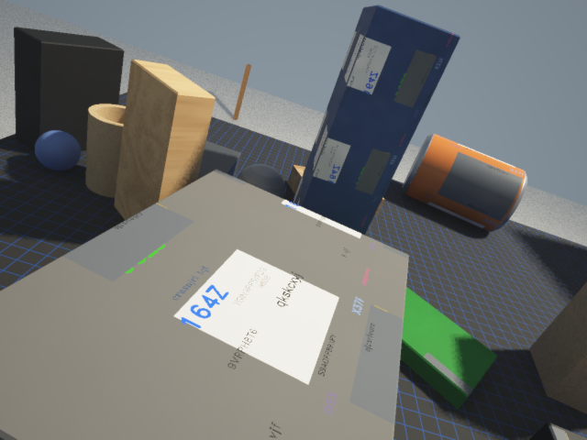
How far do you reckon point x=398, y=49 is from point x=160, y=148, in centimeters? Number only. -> 13.3
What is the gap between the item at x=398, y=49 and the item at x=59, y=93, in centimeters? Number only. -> 15.6
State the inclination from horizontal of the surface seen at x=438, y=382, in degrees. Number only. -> 90
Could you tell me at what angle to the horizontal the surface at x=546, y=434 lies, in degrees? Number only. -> 89
